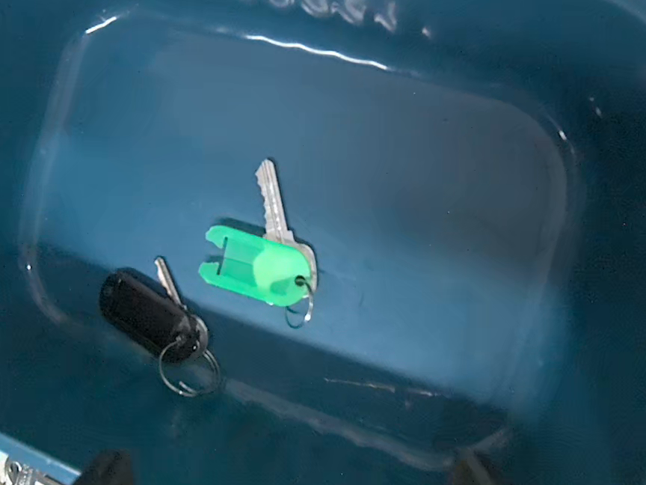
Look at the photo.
the green-tagged key observed depth: 202 millimetres.
the green-tagged key max extent: 38 millimetres.
the green-tagged key width (real): 23 millimetres.
